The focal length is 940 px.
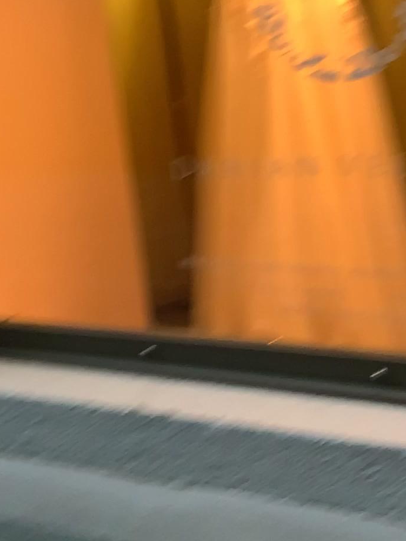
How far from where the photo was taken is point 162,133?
3.68m

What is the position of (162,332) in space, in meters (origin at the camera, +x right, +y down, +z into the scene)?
(-0.10, 0.14, 2.25)

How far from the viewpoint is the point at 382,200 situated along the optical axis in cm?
268

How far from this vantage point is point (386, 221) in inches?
105

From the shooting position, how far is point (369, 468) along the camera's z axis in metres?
1.80

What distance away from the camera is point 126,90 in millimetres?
3565

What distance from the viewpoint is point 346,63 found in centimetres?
261

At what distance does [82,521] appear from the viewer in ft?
7.16

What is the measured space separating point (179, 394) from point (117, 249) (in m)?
1.20

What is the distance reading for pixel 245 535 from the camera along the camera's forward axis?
1.97 metres

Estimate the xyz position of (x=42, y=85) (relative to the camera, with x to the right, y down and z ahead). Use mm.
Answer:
(-470, -540, 2710)

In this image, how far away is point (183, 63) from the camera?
3.70 m

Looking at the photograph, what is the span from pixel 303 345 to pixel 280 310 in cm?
8

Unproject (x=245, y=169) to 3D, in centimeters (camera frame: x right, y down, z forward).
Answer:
(12, -29, 269)
